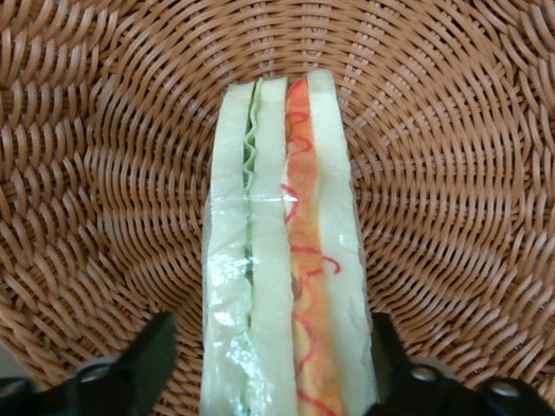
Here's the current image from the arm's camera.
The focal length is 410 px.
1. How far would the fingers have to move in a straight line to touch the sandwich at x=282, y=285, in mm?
45 mm.
